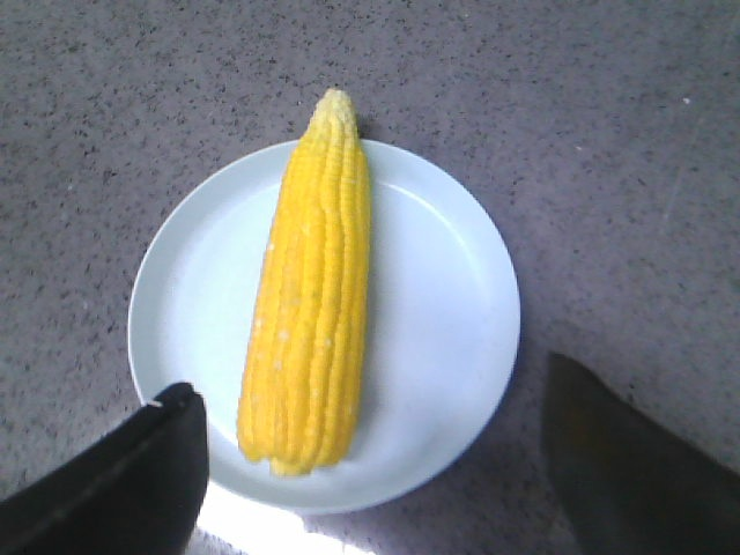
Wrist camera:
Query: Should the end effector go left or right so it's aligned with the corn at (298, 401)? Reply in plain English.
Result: The lateral correction needed for the corn is to the left.
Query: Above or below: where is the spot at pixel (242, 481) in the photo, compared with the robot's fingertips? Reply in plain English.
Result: The spot at pixel (242, 481) appears below the robot's fingertips in the photo.
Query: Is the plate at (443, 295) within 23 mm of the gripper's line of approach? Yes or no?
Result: no
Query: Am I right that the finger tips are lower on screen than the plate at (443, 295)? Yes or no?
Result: Yes.
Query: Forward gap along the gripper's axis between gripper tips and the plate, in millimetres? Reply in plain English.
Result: The forward distance from the fingertips along the approach axis to the plate is 163 mm.
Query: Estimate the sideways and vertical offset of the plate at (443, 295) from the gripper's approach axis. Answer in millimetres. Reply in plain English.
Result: To center the plate at (443, 295) on the tool axis, the gripper moves 34 mm to the right and 44 mm down.
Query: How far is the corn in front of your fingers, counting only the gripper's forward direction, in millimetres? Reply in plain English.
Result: The axial distance from the jaws to the corn is 96 mm.
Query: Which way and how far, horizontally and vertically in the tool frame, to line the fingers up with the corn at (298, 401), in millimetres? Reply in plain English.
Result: To line the gripper up with the corn at (298, 401) in its own frame, it should move 31 mm to the left and 61 mm down.
